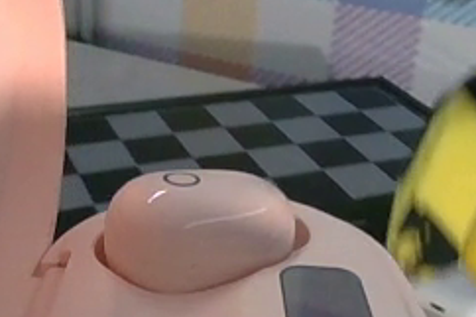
**The camera is staying still. Which way should the chessboard located at (337, 142) move so it's centred from side to side in the photo?
(A) left (B) right**
A

**quick one: does the chessboard located at (337, 142) move right or left to get to the seated earbud?
(A) left (B) right**
A

**To be at the chessboard located at (337, 142), must the seated earbud go farther from the camera or closer to it?
(A) farther (B) closer**
A

